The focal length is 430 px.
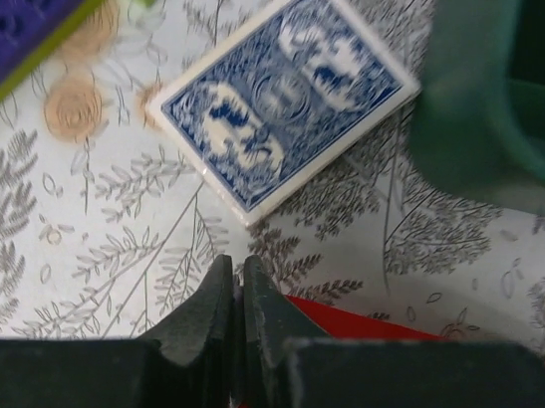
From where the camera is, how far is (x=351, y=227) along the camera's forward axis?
0.189 meters

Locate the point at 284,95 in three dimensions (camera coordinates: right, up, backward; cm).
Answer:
(0.4, 4.3, -17.2)

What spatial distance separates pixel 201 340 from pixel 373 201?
129 millimetres

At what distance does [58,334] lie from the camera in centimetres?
18.0

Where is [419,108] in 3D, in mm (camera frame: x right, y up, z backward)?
(58, 38, -176)

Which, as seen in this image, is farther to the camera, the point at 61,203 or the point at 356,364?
the point at 61,203

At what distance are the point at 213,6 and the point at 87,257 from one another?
0.408 feet

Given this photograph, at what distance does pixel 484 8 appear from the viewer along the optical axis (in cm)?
12.2

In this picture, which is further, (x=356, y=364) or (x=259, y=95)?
(x=259, y=95)

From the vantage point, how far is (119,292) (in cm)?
18.2

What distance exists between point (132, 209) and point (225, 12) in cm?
9.7

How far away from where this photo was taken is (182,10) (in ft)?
0.626

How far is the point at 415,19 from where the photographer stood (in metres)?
0.196

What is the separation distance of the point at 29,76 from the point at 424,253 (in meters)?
0.191

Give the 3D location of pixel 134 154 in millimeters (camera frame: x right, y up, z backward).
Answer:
(-61, 22, -186)

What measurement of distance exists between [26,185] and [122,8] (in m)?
0.090

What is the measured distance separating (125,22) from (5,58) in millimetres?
52

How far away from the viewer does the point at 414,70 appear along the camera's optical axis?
194 millimetres

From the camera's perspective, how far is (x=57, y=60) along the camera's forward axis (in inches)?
7.35

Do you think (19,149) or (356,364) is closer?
(356,364)

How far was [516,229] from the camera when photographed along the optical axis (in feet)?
0.631
